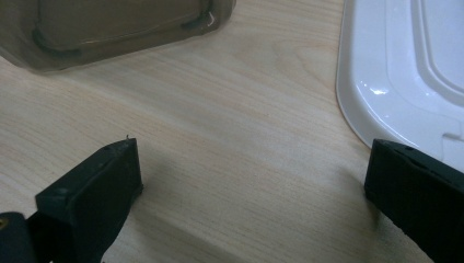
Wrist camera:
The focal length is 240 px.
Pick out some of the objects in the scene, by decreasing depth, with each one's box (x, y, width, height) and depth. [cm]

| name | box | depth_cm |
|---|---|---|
| brown translucent plastic container | [0, 0, 235, 71] | 13.3 |
| white plastic lid | [337, 0, 127, 171] | 11.2 |

